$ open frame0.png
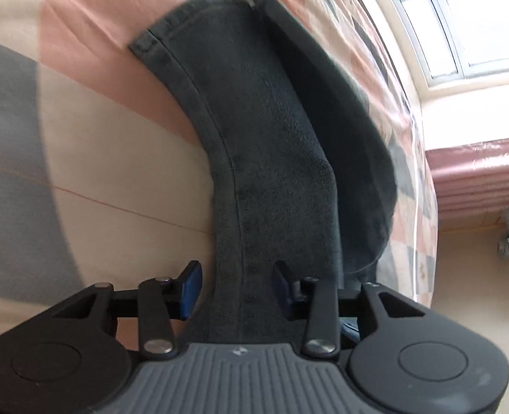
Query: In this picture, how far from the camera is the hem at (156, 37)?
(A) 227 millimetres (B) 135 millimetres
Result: B
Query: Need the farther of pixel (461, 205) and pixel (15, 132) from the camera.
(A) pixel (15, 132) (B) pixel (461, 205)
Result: B
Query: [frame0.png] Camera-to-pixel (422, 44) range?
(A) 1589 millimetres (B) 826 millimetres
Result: A
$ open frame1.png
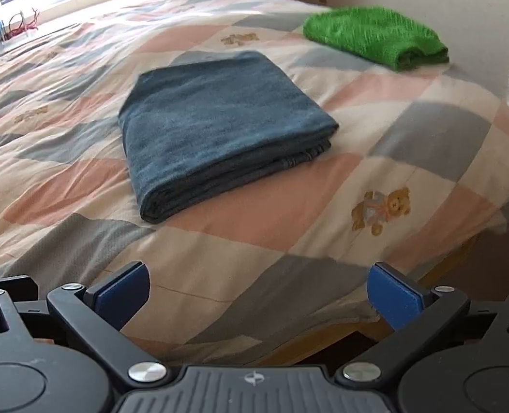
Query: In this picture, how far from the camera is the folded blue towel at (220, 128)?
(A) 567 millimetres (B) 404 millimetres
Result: B
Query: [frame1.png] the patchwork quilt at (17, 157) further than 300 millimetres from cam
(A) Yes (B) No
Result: A
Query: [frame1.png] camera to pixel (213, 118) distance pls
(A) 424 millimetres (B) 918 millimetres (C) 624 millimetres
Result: A
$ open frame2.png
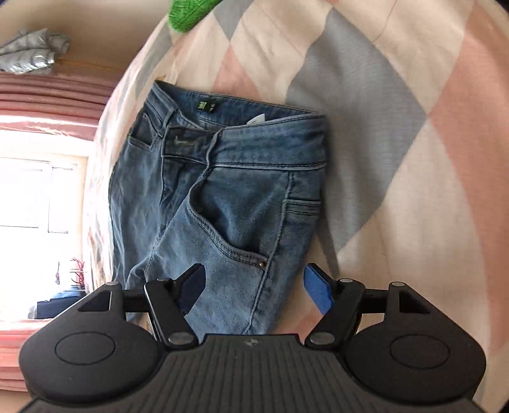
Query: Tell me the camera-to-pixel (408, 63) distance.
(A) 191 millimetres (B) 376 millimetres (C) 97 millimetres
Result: C
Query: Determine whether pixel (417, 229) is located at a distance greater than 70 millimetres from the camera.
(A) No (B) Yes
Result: B
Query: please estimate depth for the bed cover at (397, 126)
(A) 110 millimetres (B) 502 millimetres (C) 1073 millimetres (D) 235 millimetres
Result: A
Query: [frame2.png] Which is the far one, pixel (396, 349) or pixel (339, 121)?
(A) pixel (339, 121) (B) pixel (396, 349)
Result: A
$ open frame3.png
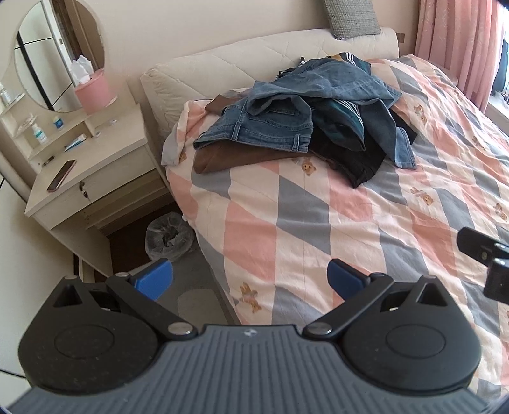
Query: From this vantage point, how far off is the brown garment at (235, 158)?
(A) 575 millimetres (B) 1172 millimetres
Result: A
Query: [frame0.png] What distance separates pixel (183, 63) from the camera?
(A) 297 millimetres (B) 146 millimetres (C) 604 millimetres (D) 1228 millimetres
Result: B
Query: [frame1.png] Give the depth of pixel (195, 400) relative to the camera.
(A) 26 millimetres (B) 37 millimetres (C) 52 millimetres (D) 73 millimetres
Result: C
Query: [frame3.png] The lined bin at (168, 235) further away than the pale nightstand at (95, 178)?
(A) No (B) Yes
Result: B
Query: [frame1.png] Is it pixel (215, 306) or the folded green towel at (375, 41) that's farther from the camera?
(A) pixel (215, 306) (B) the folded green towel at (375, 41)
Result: B
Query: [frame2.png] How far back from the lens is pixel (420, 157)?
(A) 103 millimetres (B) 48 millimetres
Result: A
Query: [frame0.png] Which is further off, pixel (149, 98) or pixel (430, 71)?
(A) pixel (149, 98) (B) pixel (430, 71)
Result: B
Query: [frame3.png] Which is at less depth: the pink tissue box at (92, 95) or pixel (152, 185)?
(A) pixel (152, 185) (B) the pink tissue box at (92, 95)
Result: B
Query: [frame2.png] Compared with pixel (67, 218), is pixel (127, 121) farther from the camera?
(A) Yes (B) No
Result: B
